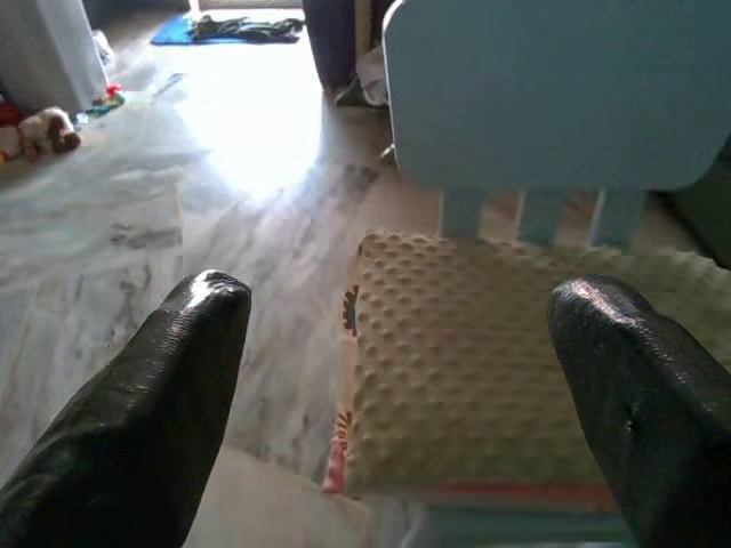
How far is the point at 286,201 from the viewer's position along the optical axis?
128.3 centimetres

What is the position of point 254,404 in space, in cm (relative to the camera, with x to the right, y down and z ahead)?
(-21.2, 24.1, 85.1)

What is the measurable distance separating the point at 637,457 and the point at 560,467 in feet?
1.099

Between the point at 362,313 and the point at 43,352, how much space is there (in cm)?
80.0

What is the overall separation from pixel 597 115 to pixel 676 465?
19.30 inches

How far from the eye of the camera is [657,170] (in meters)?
0.507

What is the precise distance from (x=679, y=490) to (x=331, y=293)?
3.229 feet

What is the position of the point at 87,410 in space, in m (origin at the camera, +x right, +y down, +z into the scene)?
(-0.036, 0.018, 0.059)

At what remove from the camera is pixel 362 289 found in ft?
1.604

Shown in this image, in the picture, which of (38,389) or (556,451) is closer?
(556,451)

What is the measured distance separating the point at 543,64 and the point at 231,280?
44.6cm

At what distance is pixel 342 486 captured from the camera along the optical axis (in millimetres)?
389

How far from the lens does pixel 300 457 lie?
78.8 cm

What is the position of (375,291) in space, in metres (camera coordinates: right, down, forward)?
(0.006, 0.019, 0.478)

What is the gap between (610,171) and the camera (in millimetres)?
507

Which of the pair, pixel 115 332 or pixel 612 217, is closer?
pixel 612 217

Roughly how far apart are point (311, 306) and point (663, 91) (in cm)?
73.5

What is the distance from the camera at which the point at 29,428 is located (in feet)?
2.686

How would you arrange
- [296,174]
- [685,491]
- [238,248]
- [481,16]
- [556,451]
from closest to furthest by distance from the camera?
[685,491] → [556,451] → [481,16] → [238,248] → [296,174]

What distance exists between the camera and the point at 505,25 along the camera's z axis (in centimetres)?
42.9

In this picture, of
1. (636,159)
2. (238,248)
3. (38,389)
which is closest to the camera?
(636,159)

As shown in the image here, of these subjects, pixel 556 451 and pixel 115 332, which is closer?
pixel 556 451

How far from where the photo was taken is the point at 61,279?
1.064m
